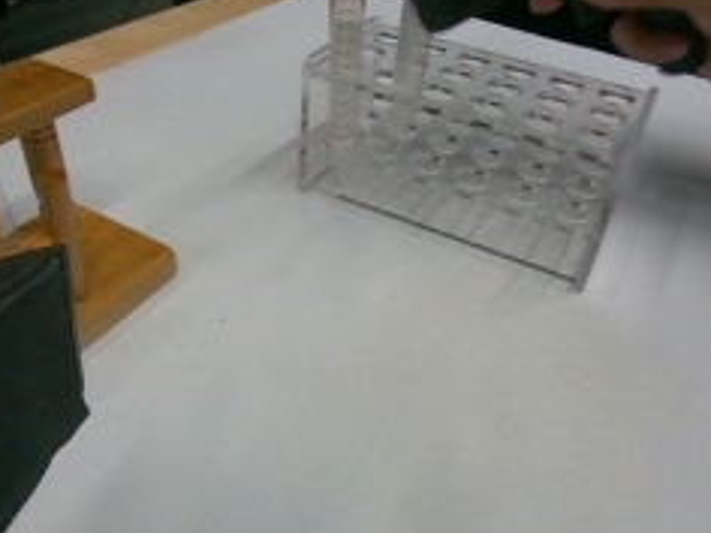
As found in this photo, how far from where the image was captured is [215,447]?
22.8 centimetres

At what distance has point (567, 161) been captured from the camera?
27.7 cm

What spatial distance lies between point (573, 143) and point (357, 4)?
0.372 ft

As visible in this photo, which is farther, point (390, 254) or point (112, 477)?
point (390, 254)

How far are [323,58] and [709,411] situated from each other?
0.747ft

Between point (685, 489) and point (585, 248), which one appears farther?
point (585, 248)

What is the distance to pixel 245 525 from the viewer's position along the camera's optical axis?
8.14 inches

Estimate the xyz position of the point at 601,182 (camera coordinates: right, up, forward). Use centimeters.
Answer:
(10.3, 3.5, 27.6)

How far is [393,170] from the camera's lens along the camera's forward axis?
1.090 ft

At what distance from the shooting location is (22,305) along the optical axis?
74mm

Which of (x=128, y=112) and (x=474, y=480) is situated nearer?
(x=474, y=480)

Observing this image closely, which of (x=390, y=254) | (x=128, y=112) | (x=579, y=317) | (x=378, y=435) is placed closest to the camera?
(x=378, y=435)

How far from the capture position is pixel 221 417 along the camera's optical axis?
9.35 inches

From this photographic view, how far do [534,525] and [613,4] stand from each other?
0.217 m

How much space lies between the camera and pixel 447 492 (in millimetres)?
222

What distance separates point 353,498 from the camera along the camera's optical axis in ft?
0.713

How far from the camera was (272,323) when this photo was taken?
0.276 metres

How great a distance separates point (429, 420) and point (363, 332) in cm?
5.0

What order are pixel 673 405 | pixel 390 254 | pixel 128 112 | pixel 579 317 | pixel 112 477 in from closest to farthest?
pixel 112 477, pixel 673 405, pixel 579 317, pixel 390 254, pixel 128 112

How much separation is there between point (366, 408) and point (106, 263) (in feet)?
0.408

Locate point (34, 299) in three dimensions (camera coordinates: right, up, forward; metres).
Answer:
(-0.038, -0.004, 0.076)

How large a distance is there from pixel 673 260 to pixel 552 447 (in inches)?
5.68

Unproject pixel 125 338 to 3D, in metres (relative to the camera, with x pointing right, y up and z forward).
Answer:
(-0.093, -0.029, 0.262)
